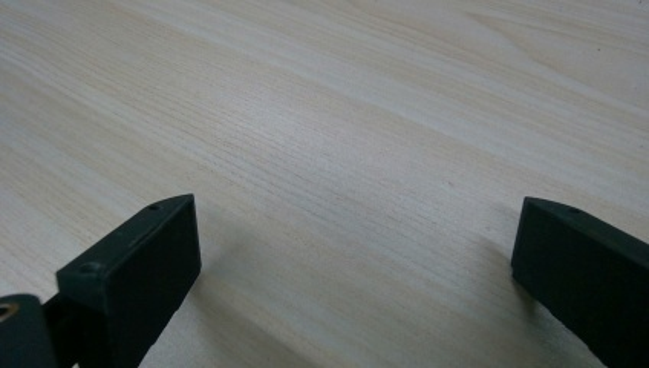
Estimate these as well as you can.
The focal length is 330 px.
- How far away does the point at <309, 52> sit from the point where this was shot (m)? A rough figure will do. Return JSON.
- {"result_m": 0.14}
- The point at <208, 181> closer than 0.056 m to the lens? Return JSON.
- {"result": false}
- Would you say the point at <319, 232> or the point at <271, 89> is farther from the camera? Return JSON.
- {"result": "point at <271, 89>"}
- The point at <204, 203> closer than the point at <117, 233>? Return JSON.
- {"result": false}
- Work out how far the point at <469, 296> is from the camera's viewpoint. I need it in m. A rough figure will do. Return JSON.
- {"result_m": 0.09}
